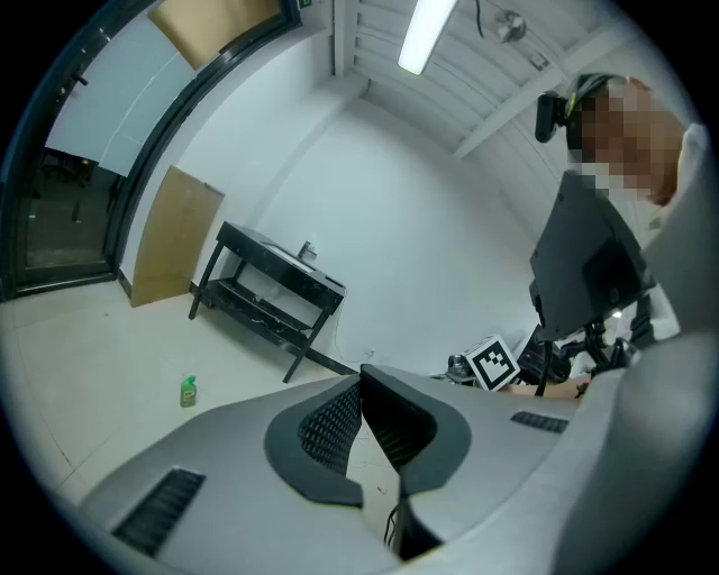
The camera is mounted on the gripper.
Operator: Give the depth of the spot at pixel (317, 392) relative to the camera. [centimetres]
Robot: Depth: 8 cm.
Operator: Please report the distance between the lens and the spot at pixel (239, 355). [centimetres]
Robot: It's 108 cm away.
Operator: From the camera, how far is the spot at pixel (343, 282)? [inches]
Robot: Approximately 60 in.
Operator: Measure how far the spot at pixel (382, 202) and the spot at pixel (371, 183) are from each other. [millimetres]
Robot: Roughly 212 mm in a straight line.
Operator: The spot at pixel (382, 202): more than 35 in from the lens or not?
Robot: yes
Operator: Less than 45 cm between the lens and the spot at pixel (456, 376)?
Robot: yes
